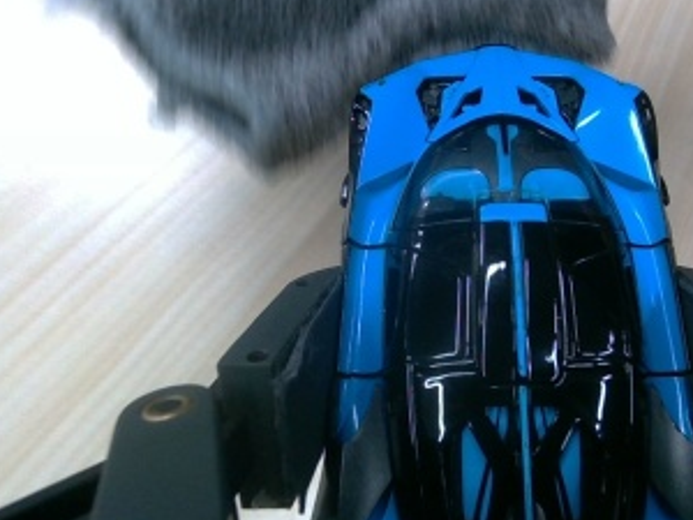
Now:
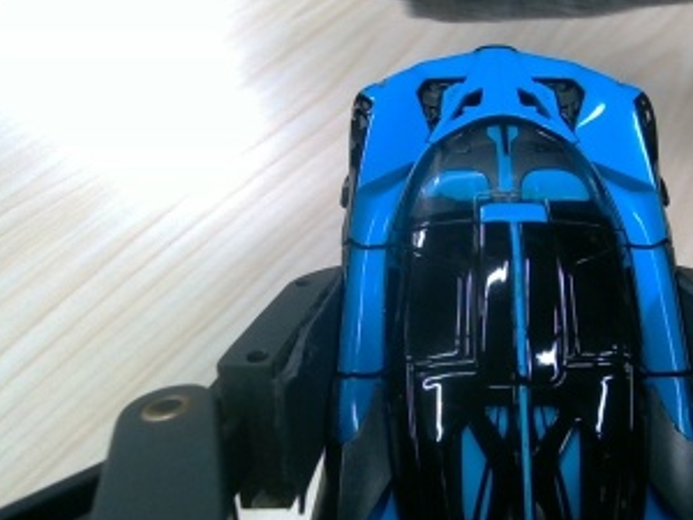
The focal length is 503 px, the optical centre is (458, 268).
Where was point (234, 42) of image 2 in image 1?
[121, 71]
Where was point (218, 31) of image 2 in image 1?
[103, 60]
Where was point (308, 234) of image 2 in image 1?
[203, 273]
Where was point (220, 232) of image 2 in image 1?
[110, 279]
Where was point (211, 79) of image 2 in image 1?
[97, 114]
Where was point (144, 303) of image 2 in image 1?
[29, 365]
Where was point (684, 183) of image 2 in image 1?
hidden
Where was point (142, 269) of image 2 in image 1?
[26, 327]
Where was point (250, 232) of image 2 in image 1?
[142, 276]
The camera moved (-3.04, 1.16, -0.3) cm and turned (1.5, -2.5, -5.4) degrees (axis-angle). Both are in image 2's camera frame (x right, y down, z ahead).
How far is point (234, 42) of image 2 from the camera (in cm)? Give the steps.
Match in image 1: (121, 71)
Lens distortion: small
Corrected for the turn = (121, 71) rotated by (-1.5, 2.5, 5.4) degrees = (174, 62)
Parallax in x = 174 - 234 = -60 px
Pixels from centre = 174 - 458 = -284 px
Depth = (focal length * move right - pixels from centre * move ahead) / parallax = (503 * (-3.04) - (-284) * (-0.3)) / (-60) = (-1529.12 - 85.2) / (-60) = -1614.32 / (-60) = 26.9 cm
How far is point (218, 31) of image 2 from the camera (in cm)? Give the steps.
Match in image 1: (103, 60)
Lens distortion: small
Corrected for the turn = (103, 60) rotated by (-1.5, 2.5, 5.4) degrees = (158, 51)
Parallax in x = 158 - 218 = -60 px
Pixels from centre = 158 - 458 = -300 px
Depth = (focal length * move right - pixels from centre * move ahead) / parallax = (503 * (-3.04) - (-300) * (-0.3)) / (-60) = (-1529.12 - 90) / (-60) = -1619.12 / (-60) = 27.0 cm
